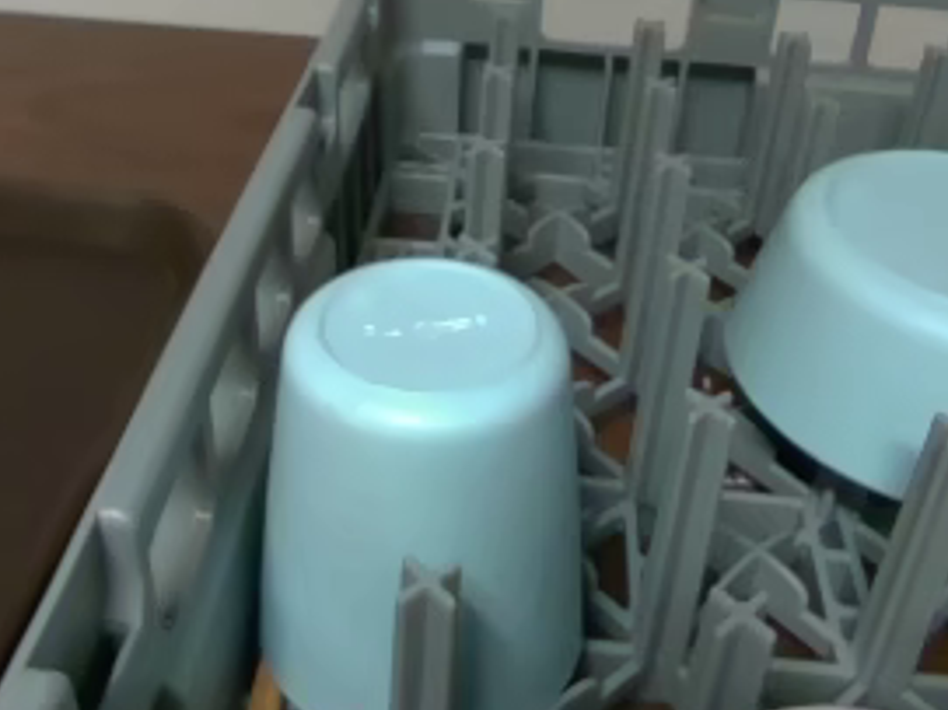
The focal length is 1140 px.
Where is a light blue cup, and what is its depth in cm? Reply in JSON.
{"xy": [425, 428], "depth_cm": 20.7}
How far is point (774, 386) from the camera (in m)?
0.298
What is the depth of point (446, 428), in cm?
20.8
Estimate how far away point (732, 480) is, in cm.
32.3
